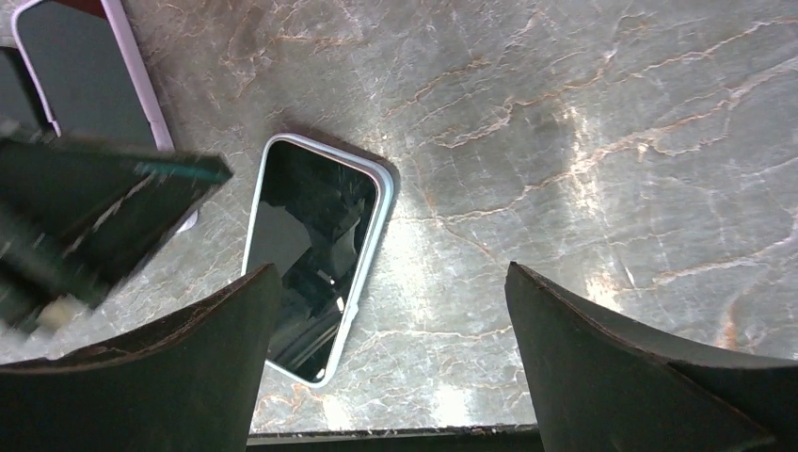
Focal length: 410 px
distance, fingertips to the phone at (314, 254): 4 inches
